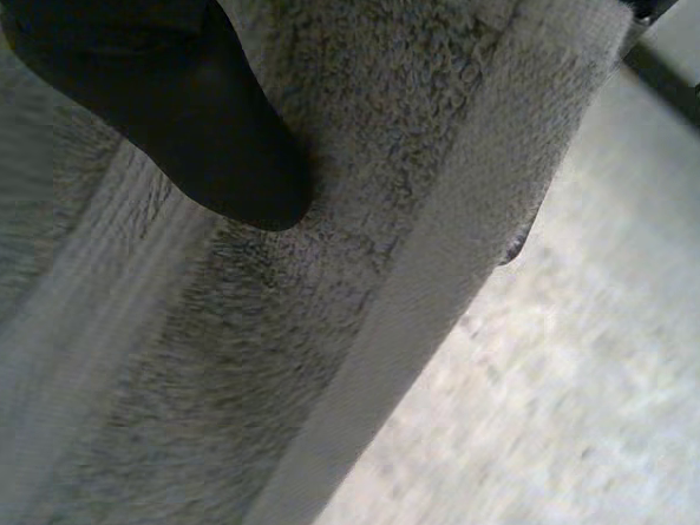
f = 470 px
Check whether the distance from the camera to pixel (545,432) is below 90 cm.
yes

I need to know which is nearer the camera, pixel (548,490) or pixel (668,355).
pixel (548,490)

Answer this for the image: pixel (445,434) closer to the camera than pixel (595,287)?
yes

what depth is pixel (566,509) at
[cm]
58 cm

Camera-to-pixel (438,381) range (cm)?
59 cm

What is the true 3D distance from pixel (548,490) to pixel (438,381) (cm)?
19 cm

